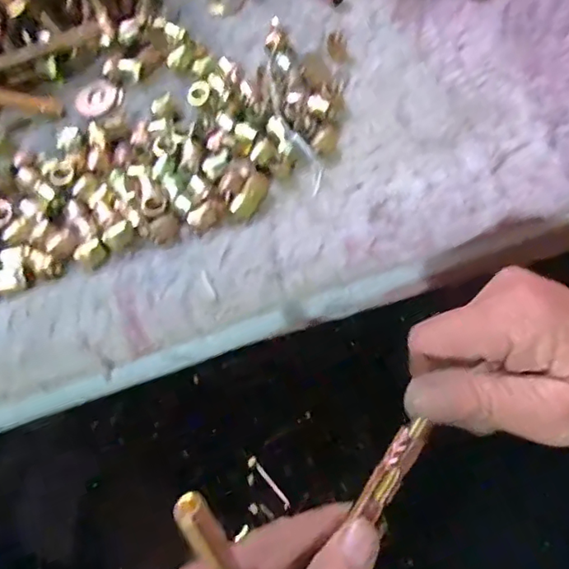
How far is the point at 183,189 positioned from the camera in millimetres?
280

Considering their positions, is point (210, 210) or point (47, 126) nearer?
point (210, 210)

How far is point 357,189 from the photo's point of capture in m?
0.276

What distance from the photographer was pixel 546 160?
0.269 meters

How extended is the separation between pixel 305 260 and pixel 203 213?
58mm

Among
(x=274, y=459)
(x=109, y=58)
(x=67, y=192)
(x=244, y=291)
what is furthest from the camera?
(x=274, y=459)

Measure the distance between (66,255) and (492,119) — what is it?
23.3 cm

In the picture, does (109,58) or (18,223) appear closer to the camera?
(18,223)

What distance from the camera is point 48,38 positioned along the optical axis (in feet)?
1.066

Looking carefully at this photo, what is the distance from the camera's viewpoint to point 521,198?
0.852ft

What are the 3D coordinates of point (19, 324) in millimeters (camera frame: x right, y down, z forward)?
(-124, 18, 259)

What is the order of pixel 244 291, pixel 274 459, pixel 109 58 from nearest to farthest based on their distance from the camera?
pixel 244 291 < pixel 109 58 < pixel 274 459

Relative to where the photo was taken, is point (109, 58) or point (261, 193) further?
point (109, 58)

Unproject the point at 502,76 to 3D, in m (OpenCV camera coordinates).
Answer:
(0.120, -0.114, 0.288)

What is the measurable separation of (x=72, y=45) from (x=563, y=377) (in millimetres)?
318

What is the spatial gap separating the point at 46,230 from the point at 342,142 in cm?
16.1

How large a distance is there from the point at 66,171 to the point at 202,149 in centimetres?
7.2

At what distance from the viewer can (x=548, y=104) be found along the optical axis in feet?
0.917

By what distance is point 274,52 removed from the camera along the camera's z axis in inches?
12.55

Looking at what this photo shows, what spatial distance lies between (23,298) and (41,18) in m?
0.174

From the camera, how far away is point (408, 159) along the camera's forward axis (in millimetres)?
283

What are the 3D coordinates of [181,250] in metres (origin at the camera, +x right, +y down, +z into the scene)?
(-0.050, -0.017, 0.267)

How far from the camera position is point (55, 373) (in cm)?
25.6
